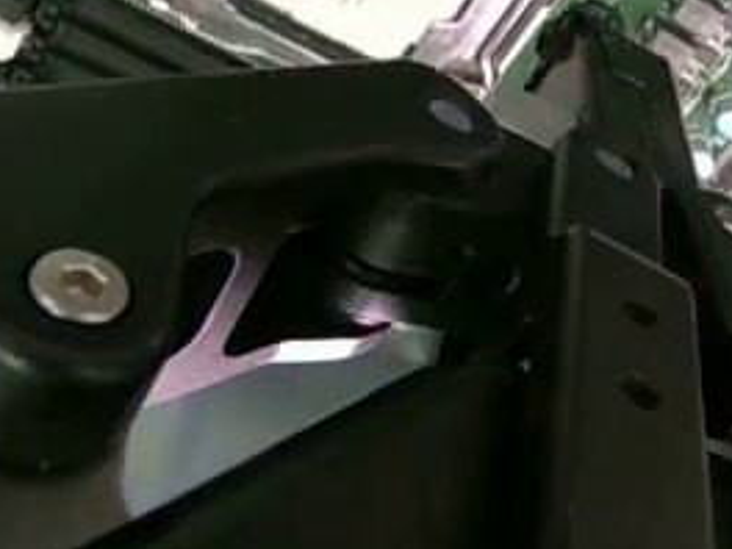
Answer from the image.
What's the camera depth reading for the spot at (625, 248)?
Roughly 10.1 cm.
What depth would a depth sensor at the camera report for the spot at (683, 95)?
Roughly 24.9 cm.
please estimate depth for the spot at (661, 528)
Roughly 7.2 cm.
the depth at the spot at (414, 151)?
Roughly 11.0 cm.
